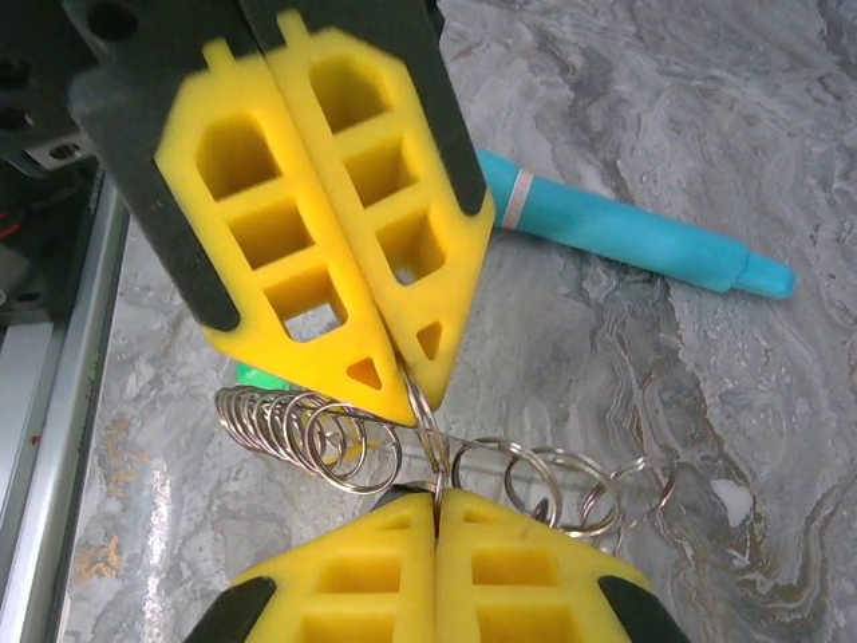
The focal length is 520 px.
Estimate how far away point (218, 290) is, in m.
0.076
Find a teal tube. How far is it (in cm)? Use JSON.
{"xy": [552, 210], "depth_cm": 30.7}
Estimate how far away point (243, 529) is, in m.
0.221
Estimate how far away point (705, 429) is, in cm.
26.6
